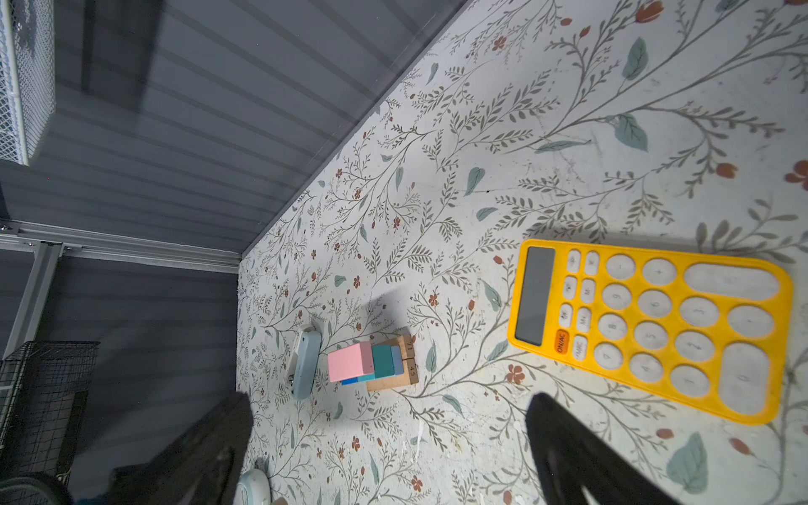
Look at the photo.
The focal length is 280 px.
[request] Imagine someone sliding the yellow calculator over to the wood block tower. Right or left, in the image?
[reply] left
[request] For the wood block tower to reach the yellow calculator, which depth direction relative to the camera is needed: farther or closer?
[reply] closer
